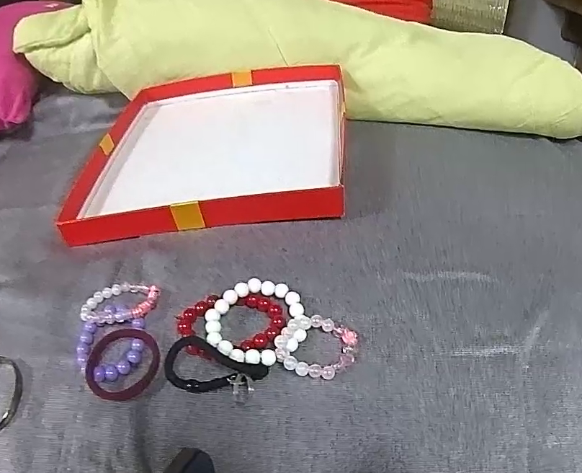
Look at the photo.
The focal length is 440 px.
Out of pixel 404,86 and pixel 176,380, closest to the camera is pixel 176,380.
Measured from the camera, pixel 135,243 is 36 cm away.
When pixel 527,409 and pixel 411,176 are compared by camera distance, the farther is pixel 411,176.
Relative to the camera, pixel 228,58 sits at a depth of 54 cm.
